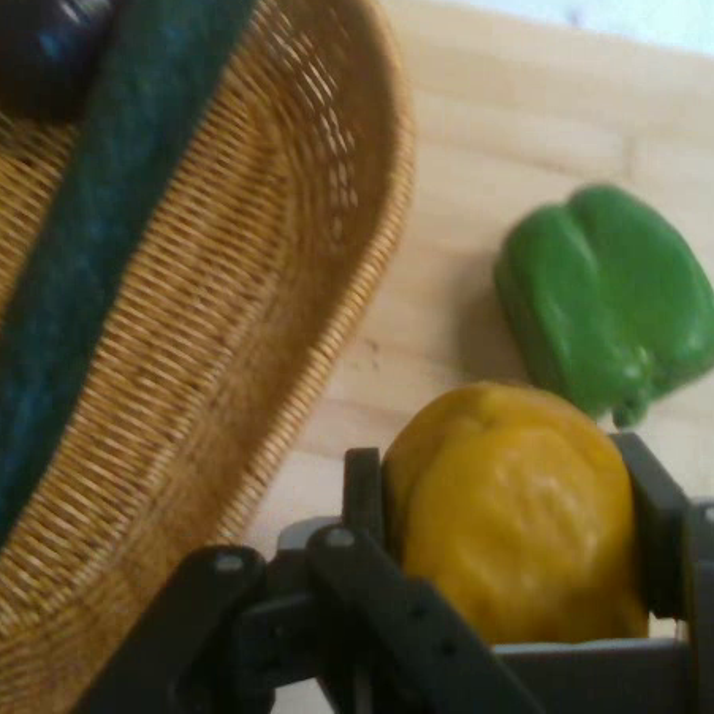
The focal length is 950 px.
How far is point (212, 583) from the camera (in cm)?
12.8
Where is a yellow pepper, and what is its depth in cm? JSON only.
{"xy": [518, 512], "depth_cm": 14.8}
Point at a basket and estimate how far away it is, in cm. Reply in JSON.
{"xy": [271, 271], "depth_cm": 38.2}
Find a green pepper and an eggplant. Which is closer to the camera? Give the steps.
Green pepper: pixel (610, 303), depth ≈ 31.6 cm
Eggplant: pixel (49, 34), depth ≈ 36.5 cm
Depths: 31.6 < 36.5
Closer: green pepper
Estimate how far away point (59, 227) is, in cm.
32.3
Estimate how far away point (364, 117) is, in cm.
35.3
